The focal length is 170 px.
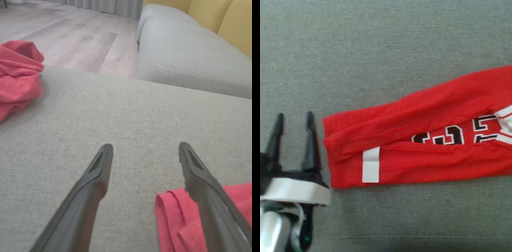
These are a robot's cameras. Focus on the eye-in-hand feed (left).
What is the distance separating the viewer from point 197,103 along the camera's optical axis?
1.013ft

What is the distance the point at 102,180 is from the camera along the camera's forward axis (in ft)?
0.265

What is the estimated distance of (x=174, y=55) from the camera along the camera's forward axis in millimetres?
616

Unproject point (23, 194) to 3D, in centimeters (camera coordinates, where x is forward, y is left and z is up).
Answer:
(15.3, 8.8, -5.9)

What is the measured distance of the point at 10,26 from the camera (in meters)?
1.811

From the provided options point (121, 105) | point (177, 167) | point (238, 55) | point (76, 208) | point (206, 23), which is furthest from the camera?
point (206, 23)

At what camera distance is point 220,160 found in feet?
0.648

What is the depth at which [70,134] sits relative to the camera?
0.211 metres

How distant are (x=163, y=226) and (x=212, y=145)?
13.1 cm

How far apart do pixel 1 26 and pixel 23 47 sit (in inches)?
80.35

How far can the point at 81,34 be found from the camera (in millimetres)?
1926

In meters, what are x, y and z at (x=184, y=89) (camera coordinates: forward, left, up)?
(0.362, -0.126, 0.080)

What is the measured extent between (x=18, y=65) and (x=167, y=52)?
0.538 meters

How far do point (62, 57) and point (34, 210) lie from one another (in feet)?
4.618

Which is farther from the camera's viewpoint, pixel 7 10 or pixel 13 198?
pixel 7 10

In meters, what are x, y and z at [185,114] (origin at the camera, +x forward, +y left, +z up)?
(0.270, -0.097, 0.019)

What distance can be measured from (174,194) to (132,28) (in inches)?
112.77

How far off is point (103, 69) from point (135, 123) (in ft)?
3.770

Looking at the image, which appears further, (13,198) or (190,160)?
(13,198)

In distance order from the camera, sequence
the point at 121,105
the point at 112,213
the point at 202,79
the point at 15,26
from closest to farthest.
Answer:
the point at 112,213 < the point at 121,105 < the point at 202,79 < the point at 15,26

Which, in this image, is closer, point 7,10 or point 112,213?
point 112,213

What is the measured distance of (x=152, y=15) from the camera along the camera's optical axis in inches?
57.48

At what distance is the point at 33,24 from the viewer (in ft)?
6.403
